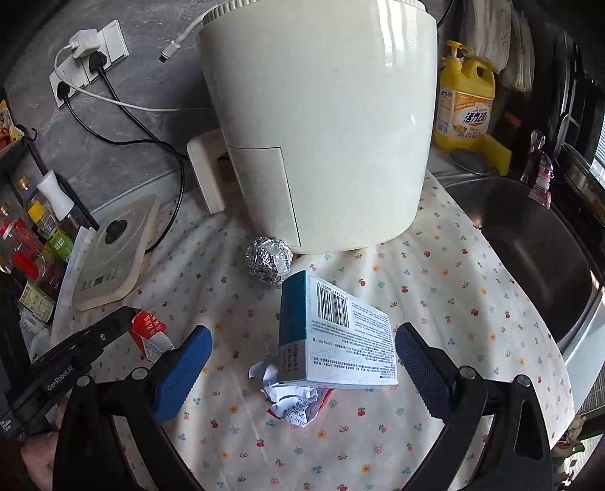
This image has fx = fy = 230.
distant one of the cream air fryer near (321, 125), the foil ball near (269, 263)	The foil ball
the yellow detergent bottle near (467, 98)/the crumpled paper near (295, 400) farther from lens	The yellow detergent bottle
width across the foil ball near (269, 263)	4.9 cm
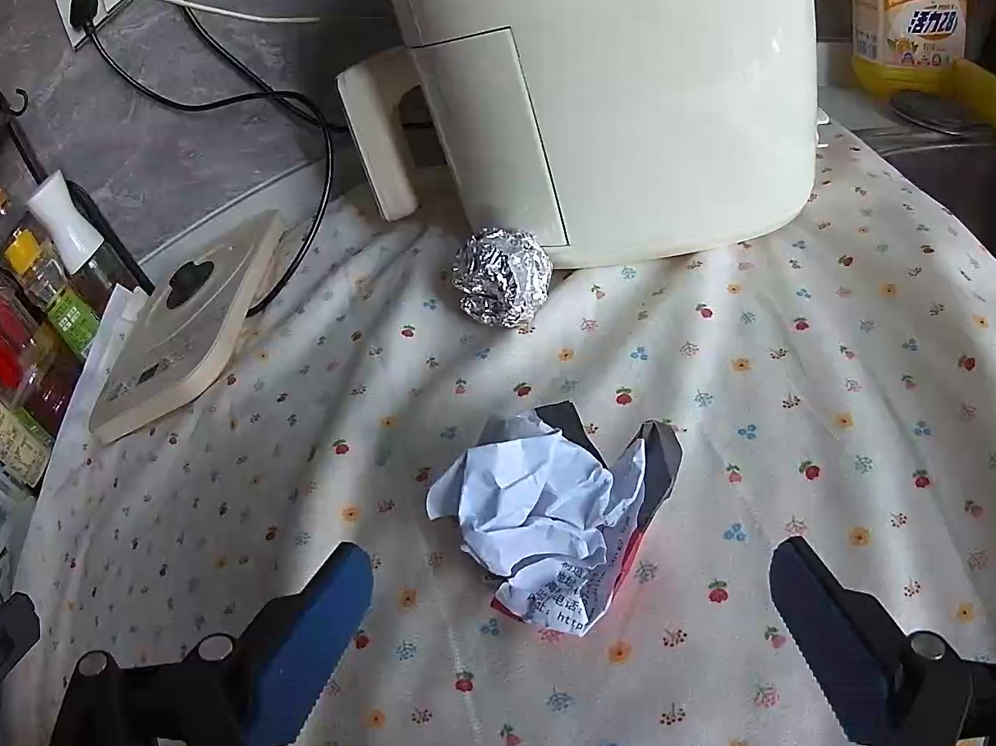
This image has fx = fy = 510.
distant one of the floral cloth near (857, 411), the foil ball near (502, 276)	The foil ball
